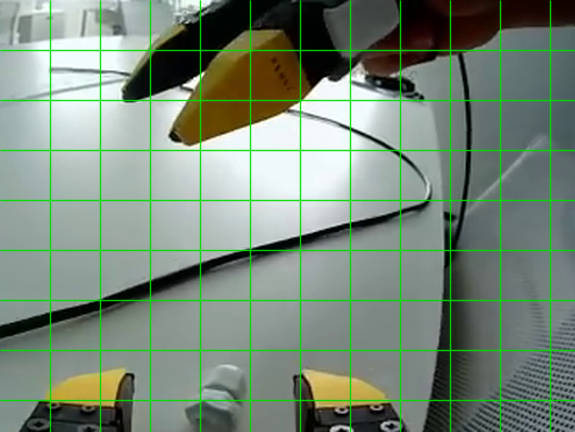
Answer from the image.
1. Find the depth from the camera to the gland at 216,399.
Around 5.5 inches.
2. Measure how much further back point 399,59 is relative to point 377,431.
Approximately 4.1 inches.
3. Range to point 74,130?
It's roughly 14.0 inches from the lens.
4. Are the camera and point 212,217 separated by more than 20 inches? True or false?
false
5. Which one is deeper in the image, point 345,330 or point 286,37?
Point 345,330 is more distant.
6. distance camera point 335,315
It's roughly 9.3 inches from the lens.
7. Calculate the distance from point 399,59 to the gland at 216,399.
Estimated: 7.8 inches.
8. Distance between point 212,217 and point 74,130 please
I get 8.8 inches.
